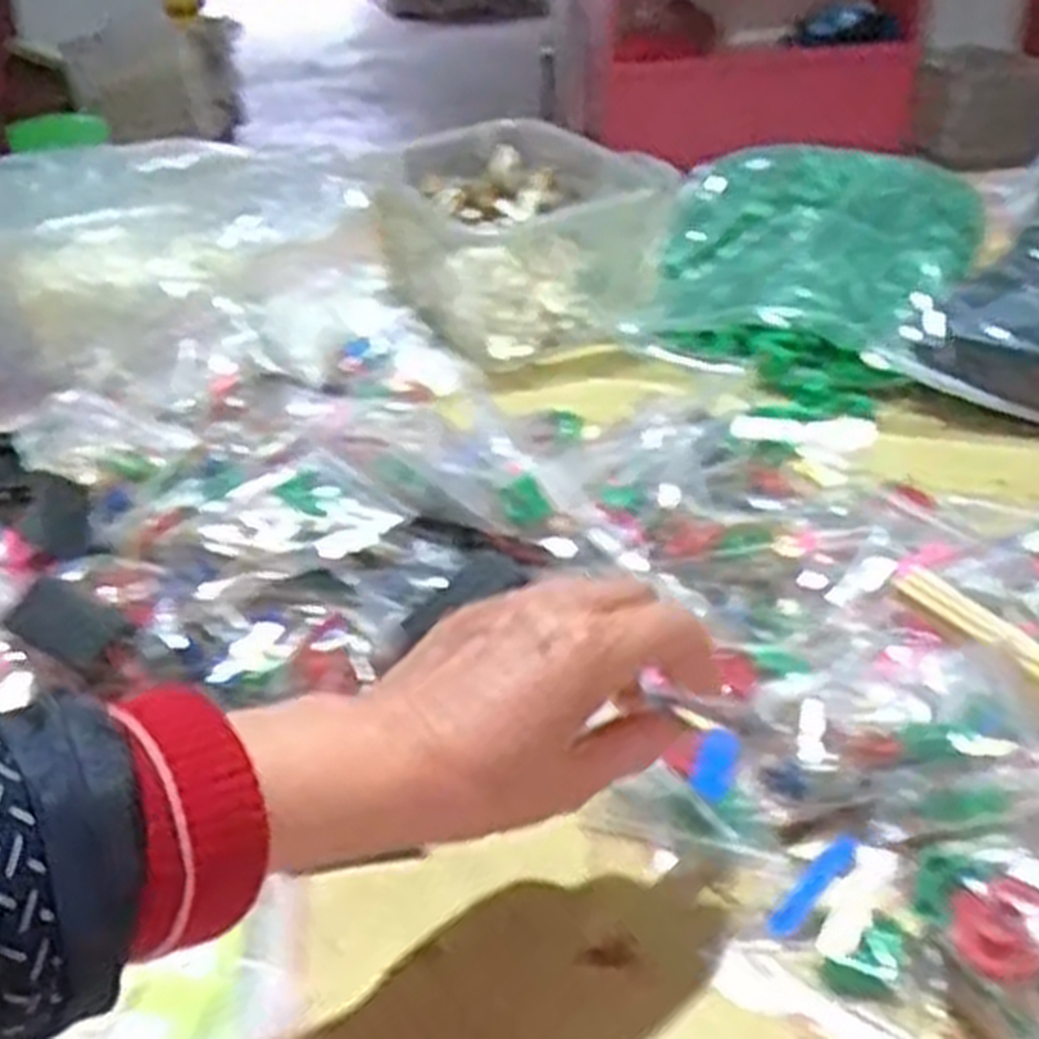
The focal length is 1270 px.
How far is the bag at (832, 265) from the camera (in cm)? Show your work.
Endpoints: (660, 258), (976, 258)
Real size ≈ 23.8 cm
Apparent size = 976 − 660 = 316 px
Depth = focal length × real size ÷ apparent size = 1270 × 23.8 ÷ 316 = 95.7 cm
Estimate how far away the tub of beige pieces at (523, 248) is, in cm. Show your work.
Endpoints: (373, 204), (675, 204)
Real size ≈ 25.0 cm
Apparent size = 675 − 373 = 302 px
Depth = focal length × real size ÷ apparent size = 1270 × 25.0 ÷ 302 = 105.1 cm
